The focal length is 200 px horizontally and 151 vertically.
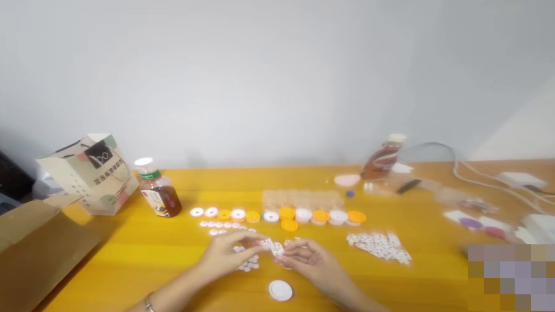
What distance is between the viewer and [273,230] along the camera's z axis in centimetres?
42.1

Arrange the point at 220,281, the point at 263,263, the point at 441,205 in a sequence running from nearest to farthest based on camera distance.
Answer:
the point at 220,281
the point at 263,263
the point at 441,205

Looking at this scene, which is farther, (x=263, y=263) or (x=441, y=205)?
(x=441, y=205)

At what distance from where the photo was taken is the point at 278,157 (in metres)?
1.231

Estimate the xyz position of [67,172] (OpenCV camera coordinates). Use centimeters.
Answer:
(-43.3, 3.7, 31.5)

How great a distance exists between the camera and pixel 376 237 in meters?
0.440

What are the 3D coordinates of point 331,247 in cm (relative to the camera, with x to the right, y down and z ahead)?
(10.4, 23.4, 40.1)

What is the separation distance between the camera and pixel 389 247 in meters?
0.418

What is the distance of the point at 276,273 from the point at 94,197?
0.453 meters

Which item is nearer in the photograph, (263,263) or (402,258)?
(263,263)

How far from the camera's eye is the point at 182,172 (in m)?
0.641

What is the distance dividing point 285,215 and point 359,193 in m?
0.219

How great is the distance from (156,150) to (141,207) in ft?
3.096

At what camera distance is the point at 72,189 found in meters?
0.338

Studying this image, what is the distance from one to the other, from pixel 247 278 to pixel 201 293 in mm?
83

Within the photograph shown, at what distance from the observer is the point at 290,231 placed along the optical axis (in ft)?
1.399

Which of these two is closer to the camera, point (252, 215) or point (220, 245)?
point (220, 245)

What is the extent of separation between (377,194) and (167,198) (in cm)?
52.0

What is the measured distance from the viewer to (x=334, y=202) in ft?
1.701

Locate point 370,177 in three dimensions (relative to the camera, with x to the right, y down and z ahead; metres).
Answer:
(0.249, 0.085, 0.656)

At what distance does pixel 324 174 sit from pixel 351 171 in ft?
0.279

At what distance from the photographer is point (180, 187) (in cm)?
55.8

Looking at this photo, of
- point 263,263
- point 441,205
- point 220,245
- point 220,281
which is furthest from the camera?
point 441,205
